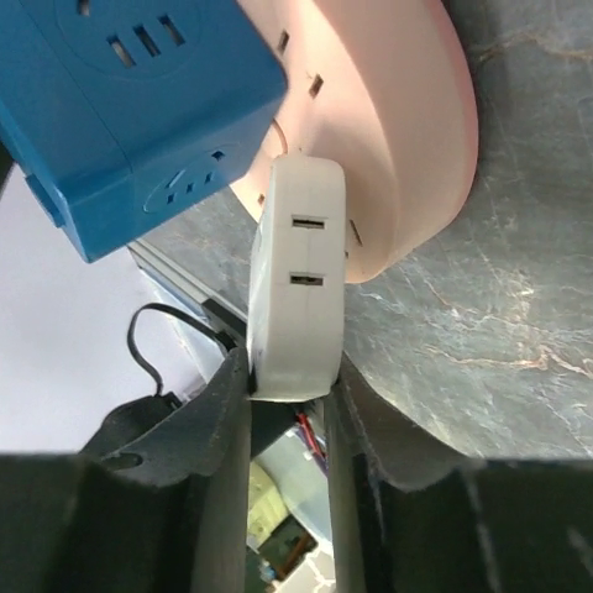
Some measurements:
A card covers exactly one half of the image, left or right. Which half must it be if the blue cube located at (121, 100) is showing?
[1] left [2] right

[2]

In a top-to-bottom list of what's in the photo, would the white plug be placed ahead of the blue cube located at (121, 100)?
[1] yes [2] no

[2]

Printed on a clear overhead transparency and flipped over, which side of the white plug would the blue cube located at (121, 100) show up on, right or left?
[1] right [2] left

[1]

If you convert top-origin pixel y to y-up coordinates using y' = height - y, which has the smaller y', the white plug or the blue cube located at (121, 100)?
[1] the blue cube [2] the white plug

[2]

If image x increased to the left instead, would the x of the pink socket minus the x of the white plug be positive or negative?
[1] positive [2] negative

[2]

